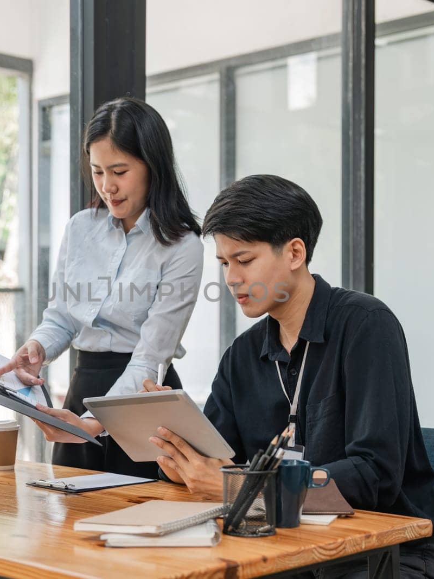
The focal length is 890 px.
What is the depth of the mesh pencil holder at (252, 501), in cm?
127.5
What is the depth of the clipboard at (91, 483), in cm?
174.4
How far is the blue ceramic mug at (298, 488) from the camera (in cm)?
129.9
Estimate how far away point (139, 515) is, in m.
1.24
